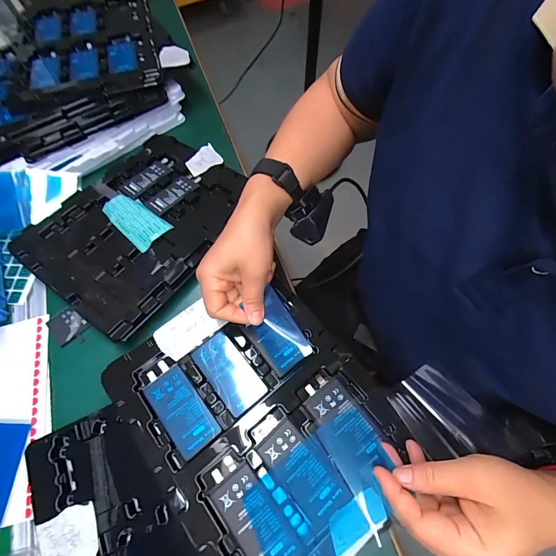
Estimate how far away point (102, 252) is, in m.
0.433
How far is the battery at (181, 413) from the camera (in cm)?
32.9
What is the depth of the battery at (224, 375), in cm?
34.5
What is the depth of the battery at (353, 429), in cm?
31.4
